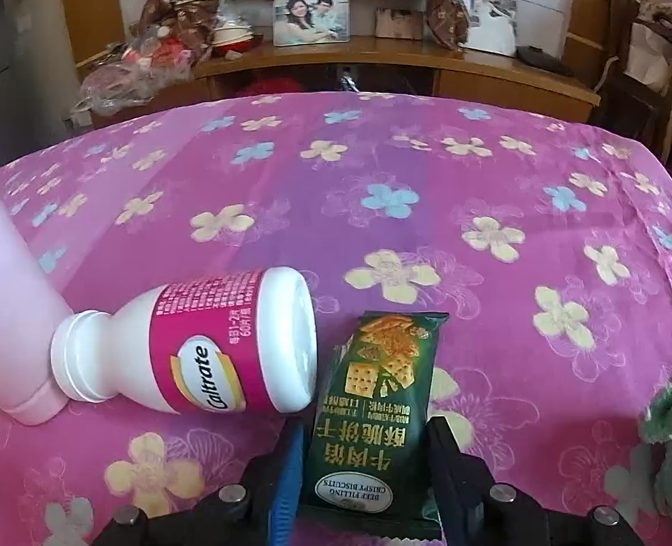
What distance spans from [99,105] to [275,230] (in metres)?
1.17

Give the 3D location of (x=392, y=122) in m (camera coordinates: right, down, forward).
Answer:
(0.052, -0.150, 0.327)

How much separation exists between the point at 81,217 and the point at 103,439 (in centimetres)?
22.2

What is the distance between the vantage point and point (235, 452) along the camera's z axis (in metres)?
0.11

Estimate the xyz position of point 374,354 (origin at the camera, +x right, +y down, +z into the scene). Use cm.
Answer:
(1.2, 2.6, 11.3)

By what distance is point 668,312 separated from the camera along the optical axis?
0.491ft

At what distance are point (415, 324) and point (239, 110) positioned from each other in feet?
1.22

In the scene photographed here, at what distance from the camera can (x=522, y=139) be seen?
31.2cm

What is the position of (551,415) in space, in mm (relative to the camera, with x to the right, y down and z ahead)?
(87, 54, 116)

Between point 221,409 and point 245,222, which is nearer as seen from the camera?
point 221,409

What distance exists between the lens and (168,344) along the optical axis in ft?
0.32

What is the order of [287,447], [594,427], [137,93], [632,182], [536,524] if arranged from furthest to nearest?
1. [137,93]
2. [632,182]
3. [594,427]
4. [287,447]
5. [536,524]

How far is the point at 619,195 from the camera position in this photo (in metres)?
0.25

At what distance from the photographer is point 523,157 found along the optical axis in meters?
0.28

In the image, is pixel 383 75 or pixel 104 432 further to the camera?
pixel 383 75

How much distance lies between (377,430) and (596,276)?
168mm

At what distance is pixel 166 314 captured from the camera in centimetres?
10.2

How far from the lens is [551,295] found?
0.16 metres

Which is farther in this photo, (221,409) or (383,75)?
(383,75)

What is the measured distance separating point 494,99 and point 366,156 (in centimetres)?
93.0

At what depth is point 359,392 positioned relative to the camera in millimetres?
105

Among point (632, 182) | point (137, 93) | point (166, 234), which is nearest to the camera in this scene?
point (166, 234)

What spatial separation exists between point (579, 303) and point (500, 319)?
0.173 ft
